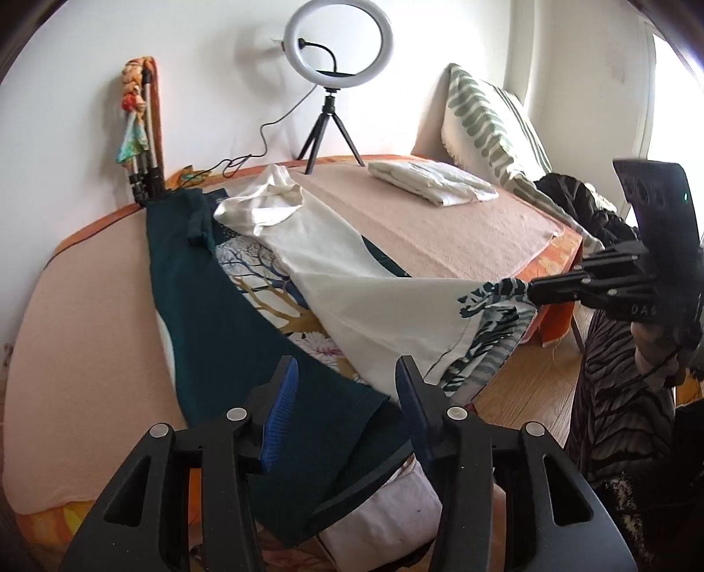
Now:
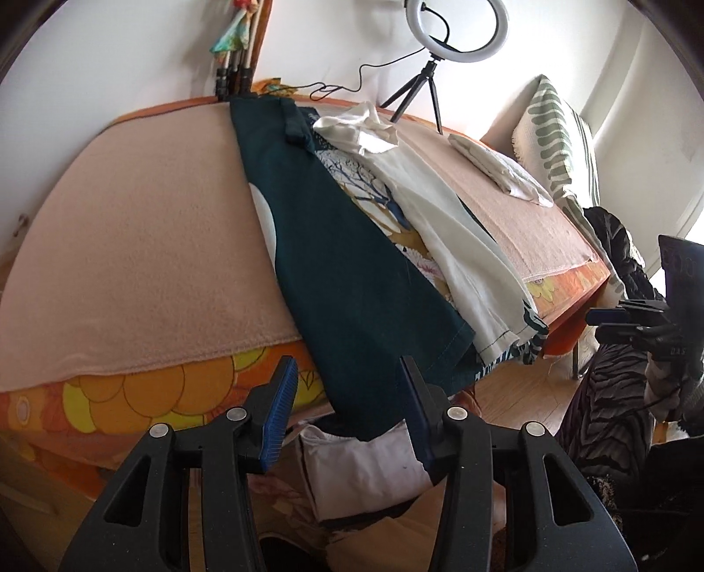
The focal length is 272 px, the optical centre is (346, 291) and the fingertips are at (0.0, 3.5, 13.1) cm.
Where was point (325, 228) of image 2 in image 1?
[217, 341]
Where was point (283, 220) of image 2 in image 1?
[182, 343]
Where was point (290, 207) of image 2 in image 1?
[189, 325]
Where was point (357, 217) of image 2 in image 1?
[249, 317]
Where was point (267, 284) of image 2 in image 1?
[176, 412]
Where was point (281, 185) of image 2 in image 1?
[181, 303]
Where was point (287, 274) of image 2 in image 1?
[188, 400]
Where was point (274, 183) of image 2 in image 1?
[175, 302]
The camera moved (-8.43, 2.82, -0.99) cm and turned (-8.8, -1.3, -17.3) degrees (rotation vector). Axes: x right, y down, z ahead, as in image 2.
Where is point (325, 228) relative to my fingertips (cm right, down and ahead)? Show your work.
In image 1: (217, 341)
Lens distortion: too large to triangulate
Depth ≈ 20.9 cm
Right of the camera = (x - centre x) × depth / focal length = (325 - 346) × 20.9 / 272 = -1.6 cm
Down from the camera = (y - centre y) × depth / focal length = (228 - 291) × 20.9 / 272 = -4.8 cm
Offset = (right, down, depth) - fingertips = (-1.6, -4.8, 20.9) - (0.0, 3.5, 13.1) = (-1.6, -8.3, 7.8) cm
Between the fingers? no
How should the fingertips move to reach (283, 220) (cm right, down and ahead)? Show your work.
In image 1: (182, 343)
Lens distortion: too large to triangulate
Depth ≈ 20.3 cm
Right of the camera ≈ -4.9 cm
Down from the camera ≈ -5.6 cm
Offset = (right, down, depth) - fingertips = (-4.9, -5.6, 20.3) - (0.0, 3.5, 13.1) = (-4.9, -9.1, 7.2) cm
Between the fingers? no
